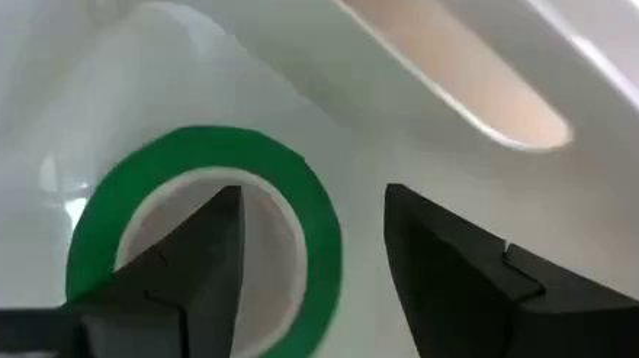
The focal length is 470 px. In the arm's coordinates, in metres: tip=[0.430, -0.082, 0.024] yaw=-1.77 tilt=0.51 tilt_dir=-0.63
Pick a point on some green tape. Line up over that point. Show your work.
Green tape: pixel (199, 147)
Going straight down, the gripper lands at: (293, 208)
Offset right in the image ~ -0.028 m
Offset up in the image ~ 0.017 m
Image right, in the arm's axes = (cos(yaw), sin(yaw)) = (cos(-1.77), sin(-1.77)) = (-0.198, -0.980)
Image up, in the arm's axes = (-sin(yaw), cos(yaw)) = (0.980, -0.198)
Move = offset right * image right + offset up * image up = -0.028 * (-0.198, -0.980) + 0.017 * (0.980, -0.198) = (0.022, 0.024) m
New position = tip + move = (0.430, -0.082) + (0.022, 0.024) = (0.452, -0.058) m
Length of the move = sqrt(0.022**2 + 0.024**2) = 0.033 m
Lined up before moving (within 0.02 m)? 0.033 >= 0.02, so no
